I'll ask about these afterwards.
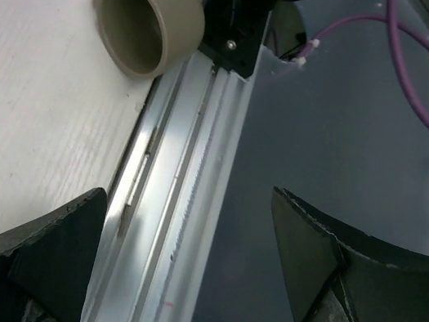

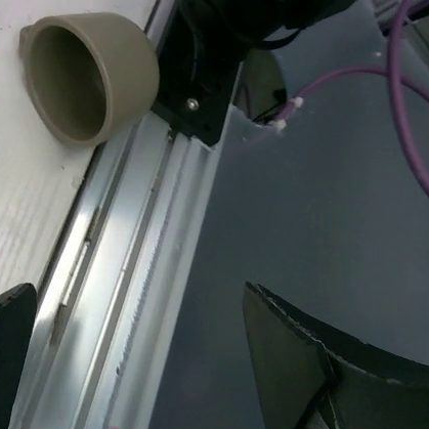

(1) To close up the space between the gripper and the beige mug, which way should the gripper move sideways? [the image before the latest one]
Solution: left
